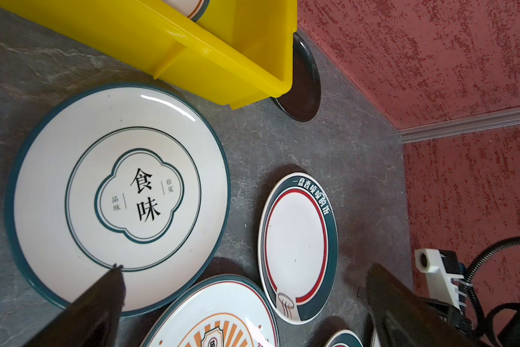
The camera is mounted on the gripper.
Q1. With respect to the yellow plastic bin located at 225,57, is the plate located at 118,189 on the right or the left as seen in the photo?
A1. left

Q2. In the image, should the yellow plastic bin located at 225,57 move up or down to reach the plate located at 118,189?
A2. down

